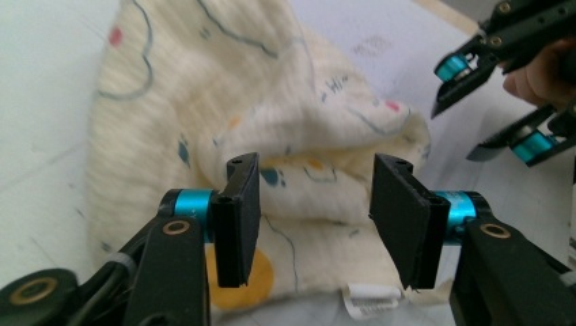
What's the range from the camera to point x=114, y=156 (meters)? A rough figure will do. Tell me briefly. Seen from the camera, point x=114, y=156 lies at a depth of 0.11m.
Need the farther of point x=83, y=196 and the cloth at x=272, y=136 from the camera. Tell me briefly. Of the pair point x=83, y=196 and the cloth at x=272, y=136, the one farther out is point x=83, y=196.
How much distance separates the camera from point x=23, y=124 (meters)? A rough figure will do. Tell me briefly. The z-distance from the camera to point x=23, y=124 is 0.16m.
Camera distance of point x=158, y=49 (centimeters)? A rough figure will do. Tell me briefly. The camera sees point x=158, y=49 at a depth of 14cm.
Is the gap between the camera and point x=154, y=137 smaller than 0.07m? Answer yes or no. no
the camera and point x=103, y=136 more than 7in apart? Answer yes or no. no
